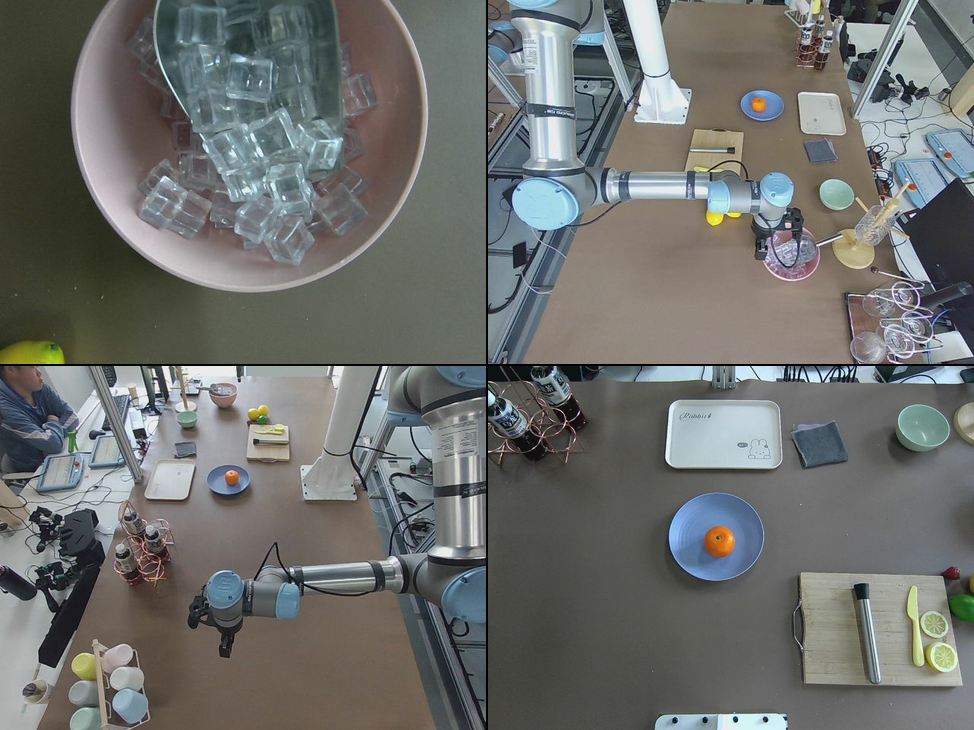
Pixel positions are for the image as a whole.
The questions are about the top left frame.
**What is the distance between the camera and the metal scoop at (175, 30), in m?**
Roughly 0.197 metres.

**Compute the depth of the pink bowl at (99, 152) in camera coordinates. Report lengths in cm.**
Approximately 21.1 centimetres.

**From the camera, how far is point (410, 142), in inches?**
Somewhere near 8.2 inches.

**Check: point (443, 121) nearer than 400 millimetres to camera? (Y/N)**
Y.

